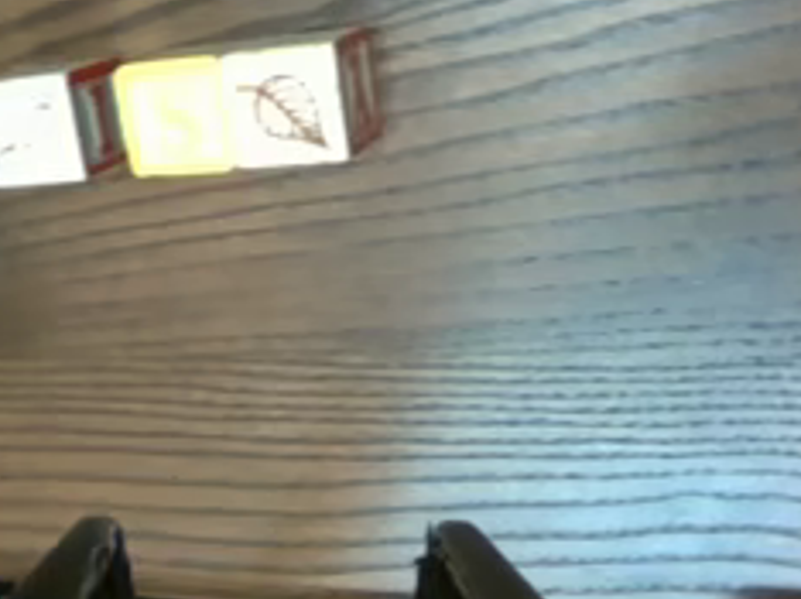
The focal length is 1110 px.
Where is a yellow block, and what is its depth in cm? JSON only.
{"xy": [176, 87], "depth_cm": 28.2}
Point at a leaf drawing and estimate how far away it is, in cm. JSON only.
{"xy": [289, 121], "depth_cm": 27.4}
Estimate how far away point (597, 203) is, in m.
0.281
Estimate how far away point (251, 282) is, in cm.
32.4
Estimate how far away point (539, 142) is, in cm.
28.2
